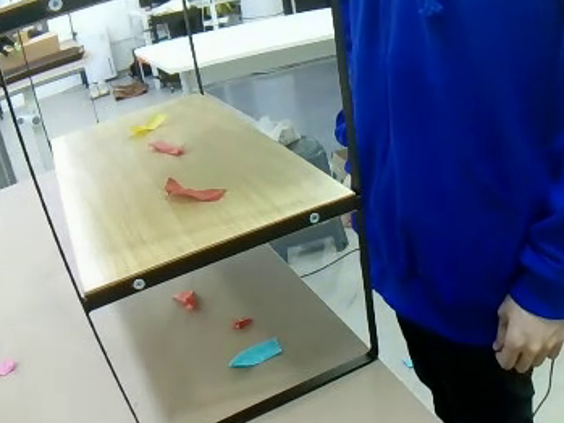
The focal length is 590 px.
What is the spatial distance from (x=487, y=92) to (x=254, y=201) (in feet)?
0.730

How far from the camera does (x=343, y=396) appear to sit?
461mm

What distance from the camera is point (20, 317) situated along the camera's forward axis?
2.128ft

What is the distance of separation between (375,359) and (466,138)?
0.216 m

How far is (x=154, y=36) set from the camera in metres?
5.027

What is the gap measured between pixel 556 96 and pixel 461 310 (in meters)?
0.265

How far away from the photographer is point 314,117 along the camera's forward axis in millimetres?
3444

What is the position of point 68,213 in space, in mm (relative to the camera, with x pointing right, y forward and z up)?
(-182, 477, 1)

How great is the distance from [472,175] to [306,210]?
0.641 feet

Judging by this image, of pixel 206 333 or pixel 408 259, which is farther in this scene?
pixel 408 259

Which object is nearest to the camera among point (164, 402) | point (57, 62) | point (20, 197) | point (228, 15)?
point (164, 402)

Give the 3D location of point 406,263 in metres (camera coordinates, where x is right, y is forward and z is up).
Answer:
(0.139, 0.638, -0.058)

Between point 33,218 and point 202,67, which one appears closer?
point 33,218

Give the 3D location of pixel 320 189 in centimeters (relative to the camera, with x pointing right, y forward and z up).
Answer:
(2.9, 43.7, 1.7)

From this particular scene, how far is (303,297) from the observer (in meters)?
0.595

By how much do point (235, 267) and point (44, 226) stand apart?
379 mm

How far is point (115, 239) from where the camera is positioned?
1.369 ft

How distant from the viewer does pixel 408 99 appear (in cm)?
53.8

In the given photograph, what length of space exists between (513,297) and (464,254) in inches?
2.61

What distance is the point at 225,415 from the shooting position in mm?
460

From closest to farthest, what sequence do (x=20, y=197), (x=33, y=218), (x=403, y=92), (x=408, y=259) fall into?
1. (x=403, y=92)
2. (x=408, y=259)
3. (x=33, y=218)
4. (x=20, y=197)

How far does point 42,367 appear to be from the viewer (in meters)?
0.558
